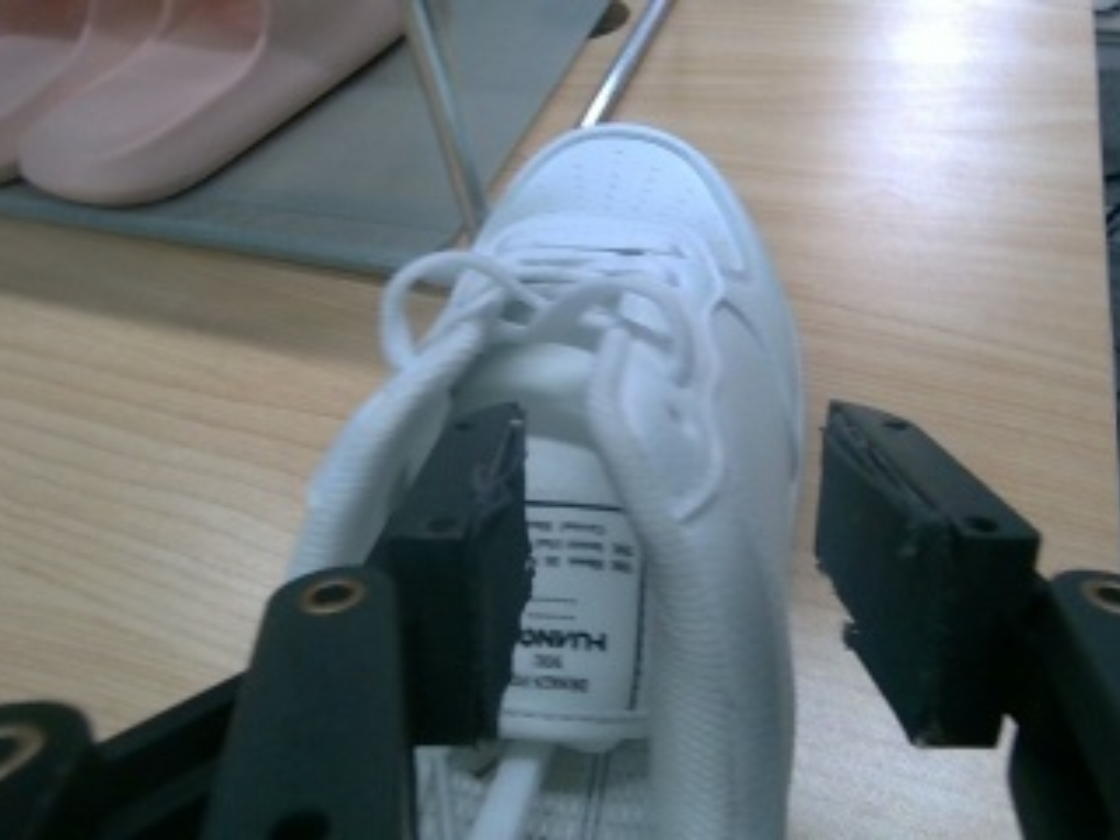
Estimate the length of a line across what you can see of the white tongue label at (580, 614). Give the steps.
Real size: about 4.3 cm
Edge pixels: (572, 735), (589, 505)
Size in pixels = sqrt((589 - 572)^2 + (735 - 505)^2) = 231 px
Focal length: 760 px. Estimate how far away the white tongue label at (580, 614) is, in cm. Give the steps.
Distance = focal length * real size / size in pixels = 760 * 4.3 / 231 = 14.1 cm
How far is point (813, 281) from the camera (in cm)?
27.6
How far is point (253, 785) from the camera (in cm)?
5.0
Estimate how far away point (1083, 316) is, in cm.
25.2
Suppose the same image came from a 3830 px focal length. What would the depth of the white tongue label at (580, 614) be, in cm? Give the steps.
Distance = focal length * real size / size in pixels = 3830 * 4.3 / 231 = 71.3 cm
